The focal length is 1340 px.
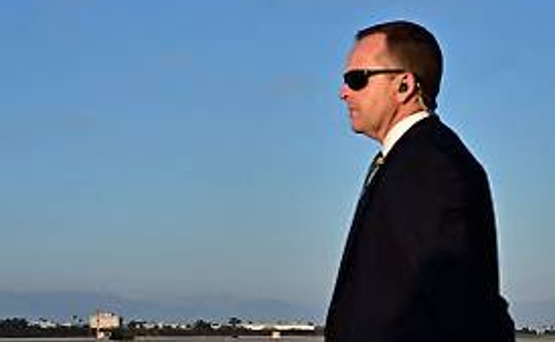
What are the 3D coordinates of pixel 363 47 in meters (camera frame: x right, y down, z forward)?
(0.26, -0.38, 4.07)

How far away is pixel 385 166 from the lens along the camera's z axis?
151 inches

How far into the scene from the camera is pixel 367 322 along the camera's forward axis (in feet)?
12.2

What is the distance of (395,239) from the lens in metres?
3.69

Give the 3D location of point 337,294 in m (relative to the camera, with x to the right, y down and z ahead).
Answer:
(0.17, 0.36, 3.89)

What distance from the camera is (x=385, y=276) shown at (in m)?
3.70

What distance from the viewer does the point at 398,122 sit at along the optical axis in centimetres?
402

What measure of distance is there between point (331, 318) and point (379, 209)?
379 millimetres

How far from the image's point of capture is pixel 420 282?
3.62 metres

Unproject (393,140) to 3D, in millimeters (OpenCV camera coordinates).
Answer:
(342, -90, 3957)

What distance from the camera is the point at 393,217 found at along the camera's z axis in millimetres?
3702

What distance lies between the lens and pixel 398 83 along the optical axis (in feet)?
13.2

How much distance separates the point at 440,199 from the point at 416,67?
1.77 feet

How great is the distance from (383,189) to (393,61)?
454mm

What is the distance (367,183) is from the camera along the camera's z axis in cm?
396
